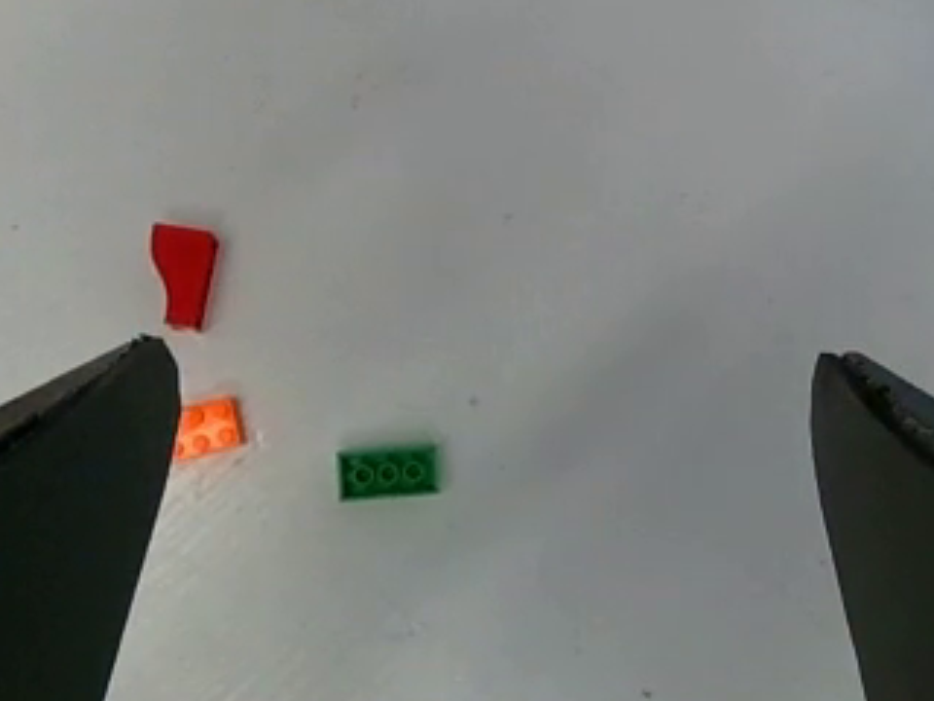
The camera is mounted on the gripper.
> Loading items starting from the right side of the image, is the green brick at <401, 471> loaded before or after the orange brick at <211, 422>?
Before.
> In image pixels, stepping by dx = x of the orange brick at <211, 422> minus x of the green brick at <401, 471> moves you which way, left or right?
Left.
